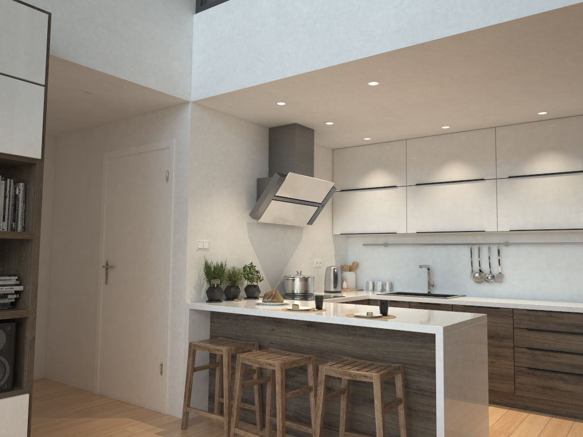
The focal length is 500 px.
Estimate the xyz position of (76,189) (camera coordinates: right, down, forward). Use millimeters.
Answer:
(-2060, -280, 4825)

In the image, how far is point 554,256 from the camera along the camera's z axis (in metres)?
4.49

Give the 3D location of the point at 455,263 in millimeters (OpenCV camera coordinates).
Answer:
(1630, 444, 5012)

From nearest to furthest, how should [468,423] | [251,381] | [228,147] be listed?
[468,423] < [251,381] < [228,147]

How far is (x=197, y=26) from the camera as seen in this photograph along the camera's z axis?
3939mm

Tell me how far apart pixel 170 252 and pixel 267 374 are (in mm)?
1247

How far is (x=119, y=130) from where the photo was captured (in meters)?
4.46

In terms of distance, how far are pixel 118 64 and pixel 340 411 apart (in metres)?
2.68

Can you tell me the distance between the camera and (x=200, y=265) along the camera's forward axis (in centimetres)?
394

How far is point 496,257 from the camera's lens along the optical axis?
4786mm

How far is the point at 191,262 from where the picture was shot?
3869 mm

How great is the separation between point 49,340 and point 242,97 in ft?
10.2

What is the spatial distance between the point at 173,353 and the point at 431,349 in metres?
1.97

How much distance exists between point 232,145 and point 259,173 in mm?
418

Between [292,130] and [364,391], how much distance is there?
238cm

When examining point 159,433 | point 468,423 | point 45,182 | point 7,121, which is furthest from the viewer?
point 45,182

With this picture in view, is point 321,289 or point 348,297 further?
point 321,289

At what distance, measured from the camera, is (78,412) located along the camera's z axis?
386 cm

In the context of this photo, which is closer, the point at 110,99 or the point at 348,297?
the point at 110,99

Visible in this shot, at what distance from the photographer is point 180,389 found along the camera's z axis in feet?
12.4

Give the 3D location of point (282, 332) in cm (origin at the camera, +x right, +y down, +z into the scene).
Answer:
(-6, 80, 352)

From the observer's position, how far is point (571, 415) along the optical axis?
3.86 m

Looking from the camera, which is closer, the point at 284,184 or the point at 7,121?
the point at 7,121
